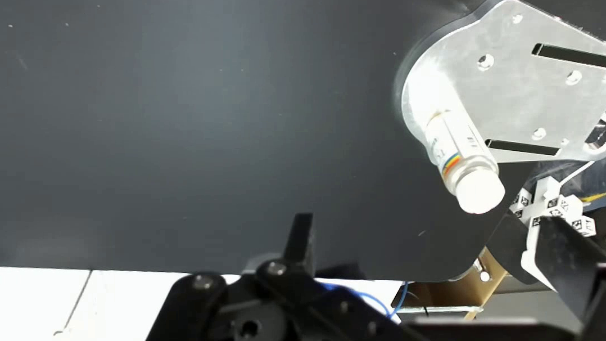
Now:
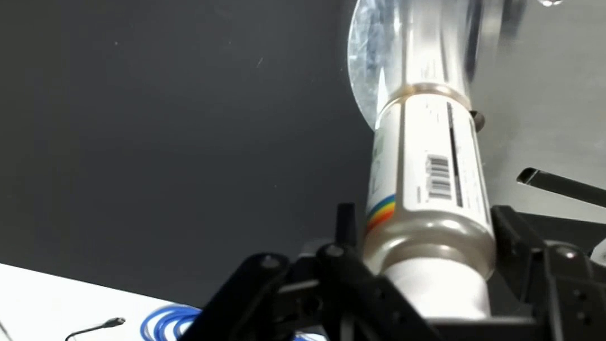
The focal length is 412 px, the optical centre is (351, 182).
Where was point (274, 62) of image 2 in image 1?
[361, 110]
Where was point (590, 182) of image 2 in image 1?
[517, 141]
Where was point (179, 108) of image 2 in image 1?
[308, 141]
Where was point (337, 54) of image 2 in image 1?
[391, 101]
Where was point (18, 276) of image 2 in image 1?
[158, 285]
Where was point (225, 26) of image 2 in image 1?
[338, 97]
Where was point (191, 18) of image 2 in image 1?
[323, 96]
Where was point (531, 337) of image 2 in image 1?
on the gripper
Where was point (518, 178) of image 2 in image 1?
[483, 145]
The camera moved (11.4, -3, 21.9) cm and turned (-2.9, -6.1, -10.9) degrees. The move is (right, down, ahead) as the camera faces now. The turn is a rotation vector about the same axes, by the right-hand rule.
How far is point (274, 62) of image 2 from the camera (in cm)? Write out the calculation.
In image 1: (361, 110)
Lens distortion: small
Without the rotation = (361, 110) rotated by (2.9, 6.1, 10.9) degrees = (421, 95)
Parallax in x = 421 - 274 = 147 px
Pixels from centre = 421 - 351 = 70 px
Depth = (focal length × move right - pixels from centre × move ahead) / parallax = (412 × 11.4 - 70 × 21.9) / 147 = (4696.8 - 1533) / 147 = 3163.8 / 147 = 21.5 cm
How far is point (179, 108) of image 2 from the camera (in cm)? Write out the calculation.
In image 1: (308, 141)
Lens distortion: small
Without the rotation = (308, 141) rotated by (2.9, 6.1, 10.9) degrees = (362, 117)
Parallax in x = 362 - 179 = 183 px
Pixels from centre = 362 - 351 = 11 px
Depth = (focal length × move right - pixels from centre × move ahead) / parallax = (412 × 11.4 - 11 × 21.9) / 183 = (4696.8 - 240.9) / 183 = 4455.9 / 183 = 24.3 cm
